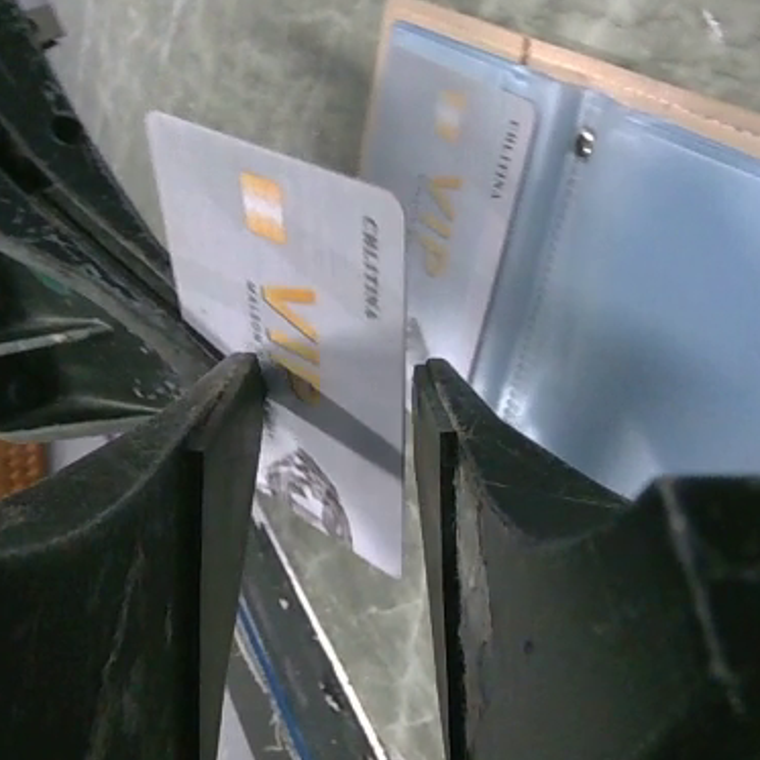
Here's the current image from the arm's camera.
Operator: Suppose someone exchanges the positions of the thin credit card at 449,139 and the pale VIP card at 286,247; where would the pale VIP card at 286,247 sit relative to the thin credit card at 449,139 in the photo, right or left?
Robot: right
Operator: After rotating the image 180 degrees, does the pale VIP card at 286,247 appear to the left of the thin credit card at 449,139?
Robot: no
